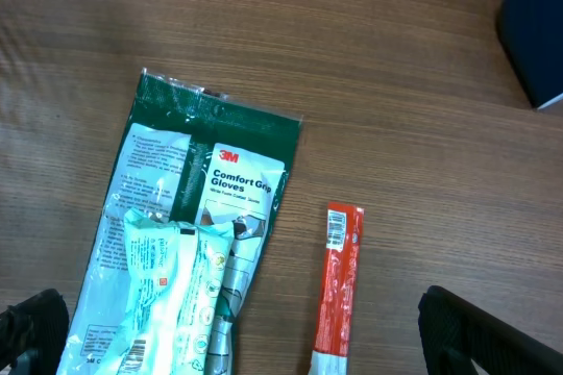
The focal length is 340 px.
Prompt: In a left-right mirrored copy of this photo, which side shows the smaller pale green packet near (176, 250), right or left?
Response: Right

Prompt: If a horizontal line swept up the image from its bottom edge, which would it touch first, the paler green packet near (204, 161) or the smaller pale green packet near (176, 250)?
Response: The smaller pale green packet

